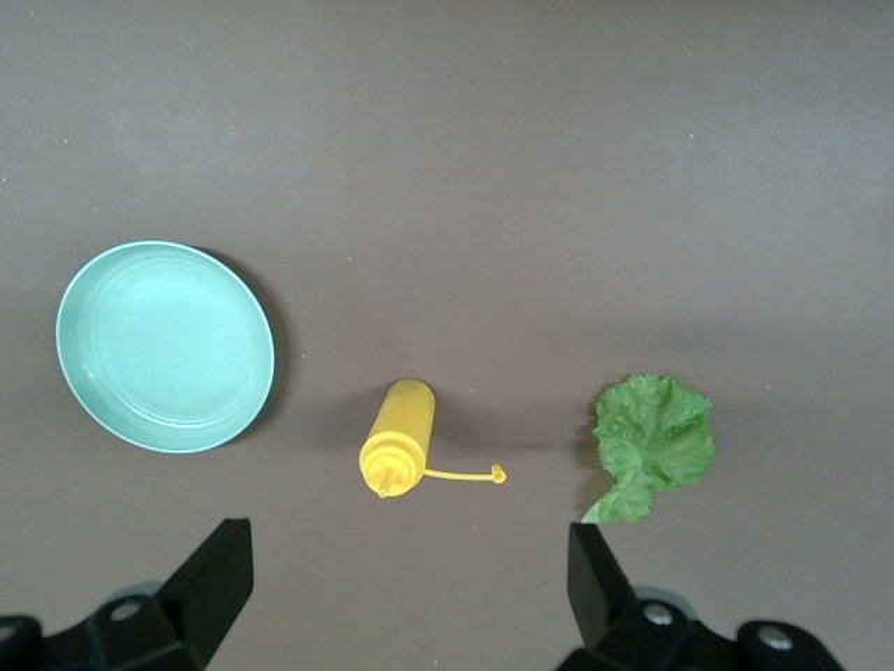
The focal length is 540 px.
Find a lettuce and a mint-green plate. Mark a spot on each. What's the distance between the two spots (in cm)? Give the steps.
Lettuce: pixel (653, 422), depth ≈ 51.2 cm
Mint-green plate: pixel (165, 341), depth ≈ 50.2 cm
Difference across the image ≈ 46.5 cm
Depth difference = 51.2 − 50.2 = 1.0 cm
Distance = √(difference across the image² + depth difference²) = √(46.5² + 1.0²) = 46.5 cm
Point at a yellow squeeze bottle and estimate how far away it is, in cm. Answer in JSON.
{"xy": [396, 448], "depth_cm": 37.1}
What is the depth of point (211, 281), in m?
0.486
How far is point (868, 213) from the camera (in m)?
0.475
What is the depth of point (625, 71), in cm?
45.2
